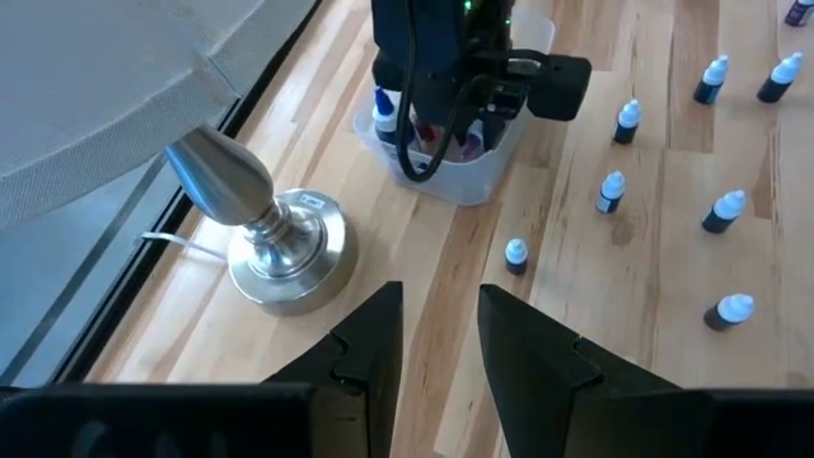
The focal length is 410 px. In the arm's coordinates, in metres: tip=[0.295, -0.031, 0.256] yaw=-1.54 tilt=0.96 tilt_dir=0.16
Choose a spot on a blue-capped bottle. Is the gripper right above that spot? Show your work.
Blue-capped bottle: pixel (714, 78)
Going straight down, the gripper lands at: (482, 440)
Error right in the picture: about 0.253 m
Error up in the picture: about 0.301 m
Picture right, in the arm's axes = (cos(yaw), sin(yaw)) = (cos(-1.54), sin(-1.54)) = (0.031, -1.000)
Picture up, in the arm's axes = (-sin(yaw), cos(yaw)) = (1.000, 0.031)
Move = error right * picture right + error up * picture up = 0.253 * (0.031, -1.000) + 0.301 * (1.000, 0.031) = (0.309, -0.244) m
Goal = tip + move = (0.295, -0.031) + (0.309, -0.244) = (0.604, -0.275) m
Distance to move = sqrt(0.309^2 + (-0.244)^2) = 0.394 m
Lined up (within 0.02 m)? 0.394 >= 0.02, so no
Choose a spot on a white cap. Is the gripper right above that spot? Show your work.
White cap: pixel (735, 307)
Going straight down, the gripper lands at: (482, 440)
Error right in the picture: about 0.187 m
Error up in the picture: about 0.074 m
Picture right, in the arm's axes = (cos(yaw), sin(yaw)) = (cos(-1.54), sin(-1.54)) = (0.031, -1.000)
Picture up, in the arm's axes = (-sin(yaw), cos(yaw)) = (1.000, 0.031)
Move = error right * picture right + error up * picture up = 0.187 * (0.031, -1.000) + 0.074 * (1.000, 0.031) = (0.080, -0.185) m
Goal = tip + move = (0.295, -0.031) + (0.080, -0.185) = (0.375, -0.216) m
Distance to move = sqrt(0.080^2 + (-0.185)^2) = 0.202 m
Lined up (within 0.02 m)? 0.202 >= 0.02, so no
